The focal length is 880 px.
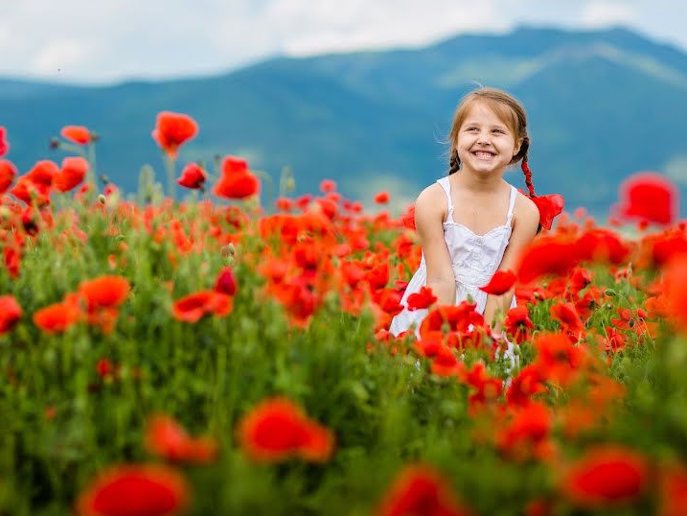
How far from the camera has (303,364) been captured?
8.16ft

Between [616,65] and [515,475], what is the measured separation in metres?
27.8

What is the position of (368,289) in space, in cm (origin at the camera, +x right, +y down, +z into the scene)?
(10, 12, 342)

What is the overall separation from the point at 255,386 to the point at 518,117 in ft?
8.36

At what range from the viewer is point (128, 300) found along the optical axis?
283 cm

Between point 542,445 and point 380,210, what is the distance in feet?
19.0

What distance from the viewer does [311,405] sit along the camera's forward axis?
2.58 m

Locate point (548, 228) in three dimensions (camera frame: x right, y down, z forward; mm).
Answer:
(1093, -156, 4712)

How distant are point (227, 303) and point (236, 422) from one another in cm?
35

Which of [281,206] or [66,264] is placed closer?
[66,264]

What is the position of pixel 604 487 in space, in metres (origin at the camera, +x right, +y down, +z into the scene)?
(0.42, 0.37, 1.44)

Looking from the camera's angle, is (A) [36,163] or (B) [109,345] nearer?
(B) [109,345]

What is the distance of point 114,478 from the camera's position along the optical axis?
4.60 feet

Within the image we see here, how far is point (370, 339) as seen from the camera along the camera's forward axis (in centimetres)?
302

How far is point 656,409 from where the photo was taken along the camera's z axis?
2.07m

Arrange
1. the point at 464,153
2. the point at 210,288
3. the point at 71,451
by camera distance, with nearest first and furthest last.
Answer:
the point at 71,451
the point at 210,288
the point at 464,153

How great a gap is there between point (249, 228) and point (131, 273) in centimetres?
44

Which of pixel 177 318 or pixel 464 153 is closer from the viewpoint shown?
pixel 177 318

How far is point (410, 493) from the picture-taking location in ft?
4.99

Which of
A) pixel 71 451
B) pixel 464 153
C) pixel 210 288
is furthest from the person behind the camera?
pixel 464 153

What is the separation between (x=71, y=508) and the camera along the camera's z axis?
91.1 inches

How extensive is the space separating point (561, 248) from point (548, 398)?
1533 mm

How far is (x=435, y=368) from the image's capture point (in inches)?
108
